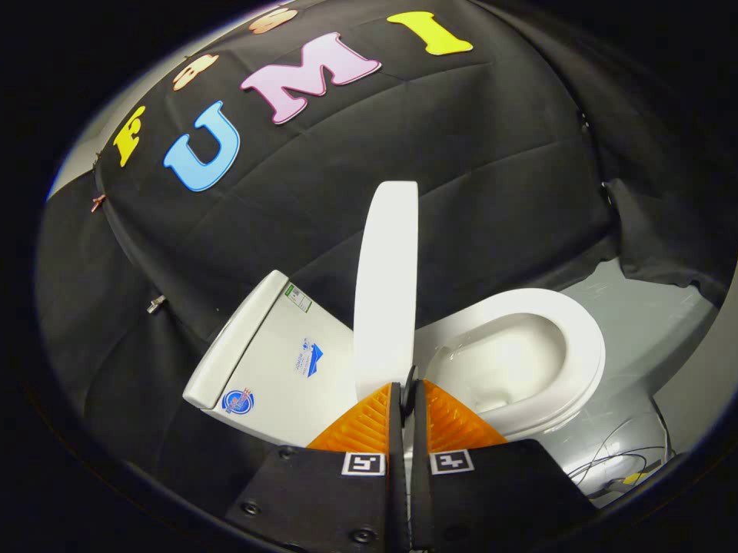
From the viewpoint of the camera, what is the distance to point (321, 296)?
0.918 meters

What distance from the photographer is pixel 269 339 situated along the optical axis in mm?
444

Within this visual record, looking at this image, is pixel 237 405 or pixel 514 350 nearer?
pixel 237 405

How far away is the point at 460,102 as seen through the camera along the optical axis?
503 millimetres

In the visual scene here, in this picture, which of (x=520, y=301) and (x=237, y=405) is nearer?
(x=237, y=405)

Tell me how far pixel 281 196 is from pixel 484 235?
0.677 m

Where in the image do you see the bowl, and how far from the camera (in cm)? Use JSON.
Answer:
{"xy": [520, 361], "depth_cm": 47.1}

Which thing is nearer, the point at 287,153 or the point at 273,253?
the point at 287,153

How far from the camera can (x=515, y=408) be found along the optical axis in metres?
0.299

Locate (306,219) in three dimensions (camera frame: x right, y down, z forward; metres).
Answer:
(-0.199, -0.203, 0.739)

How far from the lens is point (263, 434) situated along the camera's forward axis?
0.298 metres

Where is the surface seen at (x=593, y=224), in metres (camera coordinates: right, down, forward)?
(0.943, -0.268, 0.701)

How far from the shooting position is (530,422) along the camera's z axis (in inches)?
10.18

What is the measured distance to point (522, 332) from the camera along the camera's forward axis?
1.569ft

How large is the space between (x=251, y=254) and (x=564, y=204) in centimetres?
116.8

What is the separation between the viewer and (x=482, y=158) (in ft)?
2.008

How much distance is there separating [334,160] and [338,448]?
727mm

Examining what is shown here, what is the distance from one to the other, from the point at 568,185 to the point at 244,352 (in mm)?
1114
